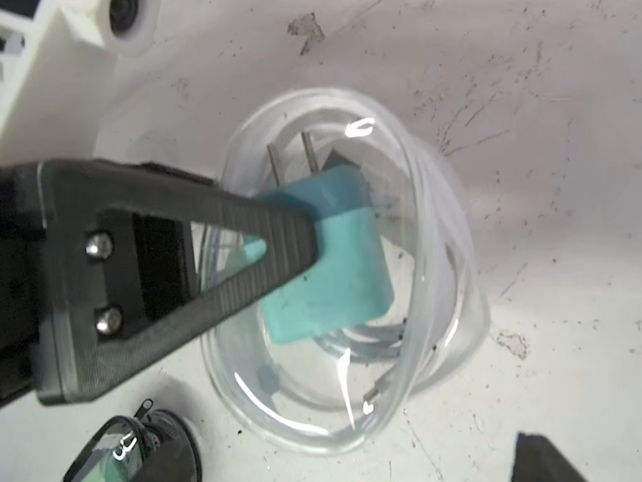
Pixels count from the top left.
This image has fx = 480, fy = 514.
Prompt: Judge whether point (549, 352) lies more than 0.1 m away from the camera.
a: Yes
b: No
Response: a

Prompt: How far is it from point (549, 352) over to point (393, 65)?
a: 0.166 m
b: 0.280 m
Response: a

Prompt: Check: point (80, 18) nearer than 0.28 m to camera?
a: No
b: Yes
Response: b

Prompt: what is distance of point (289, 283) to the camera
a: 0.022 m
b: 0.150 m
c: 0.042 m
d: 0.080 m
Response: b

